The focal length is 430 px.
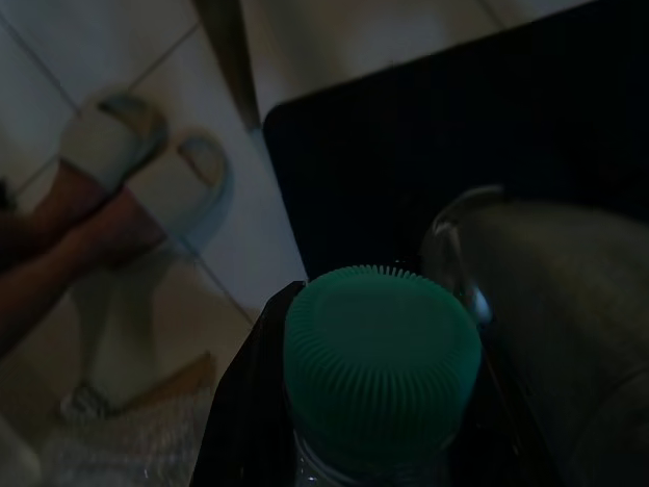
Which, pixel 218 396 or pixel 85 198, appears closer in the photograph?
pixel 218 396

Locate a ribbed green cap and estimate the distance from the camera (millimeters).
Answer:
[381, 360], 61 millimeters

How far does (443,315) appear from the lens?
69mm

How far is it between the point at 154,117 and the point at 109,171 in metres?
0.110

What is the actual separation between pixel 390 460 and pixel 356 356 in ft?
0.051

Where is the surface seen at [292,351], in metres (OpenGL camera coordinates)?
(-0.005, -0.017, -0.067)

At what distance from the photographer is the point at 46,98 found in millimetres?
688

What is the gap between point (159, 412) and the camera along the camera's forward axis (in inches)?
17.72

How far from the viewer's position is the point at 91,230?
58.1cm

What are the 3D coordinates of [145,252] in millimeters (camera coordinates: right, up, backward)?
(-271, -13, -644)

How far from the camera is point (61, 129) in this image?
2.185 ft

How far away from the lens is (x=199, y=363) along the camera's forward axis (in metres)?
0.655

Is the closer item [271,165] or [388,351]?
[388,351]

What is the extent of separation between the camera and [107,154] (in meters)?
0.591

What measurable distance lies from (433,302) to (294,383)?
0.086 feet

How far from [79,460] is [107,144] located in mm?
412

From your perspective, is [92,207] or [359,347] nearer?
[359,347]

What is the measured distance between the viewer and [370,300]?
71 mm
